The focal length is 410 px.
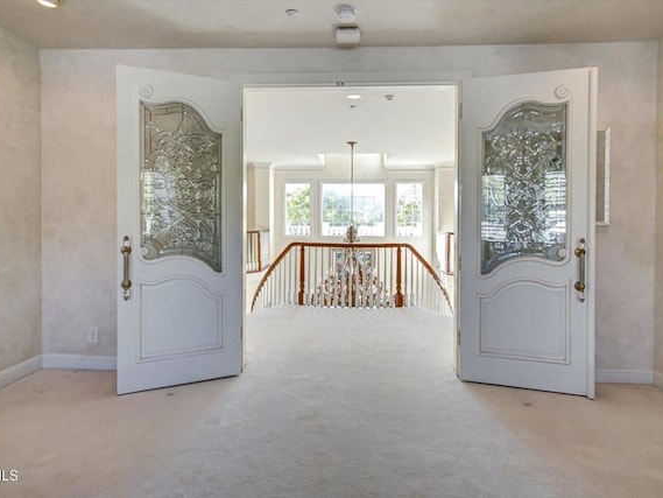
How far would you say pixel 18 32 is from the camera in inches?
122

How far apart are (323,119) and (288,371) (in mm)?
3690

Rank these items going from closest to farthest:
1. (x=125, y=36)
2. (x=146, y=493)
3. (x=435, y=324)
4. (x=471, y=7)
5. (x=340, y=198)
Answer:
(x=146, y=493)
(x=471, y=7)
(x=125, y=36)
(x=435, y=324)
(x=340, y=198)

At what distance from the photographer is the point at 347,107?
507 cm

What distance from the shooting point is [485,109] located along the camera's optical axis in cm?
303

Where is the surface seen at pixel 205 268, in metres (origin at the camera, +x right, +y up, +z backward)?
(-0.96, -0.15, -3.13)

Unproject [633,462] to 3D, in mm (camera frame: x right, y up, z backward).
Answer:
(1528, -1079, -2029)

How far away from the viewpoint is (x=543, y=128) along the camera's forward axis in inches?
114

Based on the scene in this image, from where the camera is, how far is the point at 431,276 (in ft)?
20.1

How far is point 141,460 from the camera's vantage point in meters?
2.08

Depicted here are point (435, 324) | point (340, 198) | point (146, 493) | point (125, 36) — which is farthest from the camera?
point (340, 198)

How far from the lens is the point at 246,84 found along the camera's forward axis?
3264mm

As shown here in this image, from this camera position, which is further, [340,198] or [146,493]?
[340,198]

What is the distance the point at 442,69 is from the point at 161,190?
7.64 feet

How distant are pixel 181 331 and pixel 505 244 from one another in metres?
2.51

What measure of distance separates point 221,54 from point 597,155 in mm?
3047

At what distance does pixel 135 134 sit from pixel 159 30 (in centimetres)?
81

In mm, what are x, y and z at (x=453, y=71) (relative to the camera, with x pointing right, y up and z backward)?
(952, 1376, -3149)

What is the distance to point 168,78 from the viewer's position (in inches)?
117

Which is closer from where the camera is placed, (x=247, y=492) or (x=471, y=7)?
(x=247, y=492)

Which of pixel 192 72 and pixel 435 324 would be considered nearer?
pixel 192 72

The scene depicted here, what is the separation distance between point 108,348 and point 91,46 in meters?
2.45

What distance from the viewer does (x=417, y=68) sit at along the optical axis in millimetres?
3175
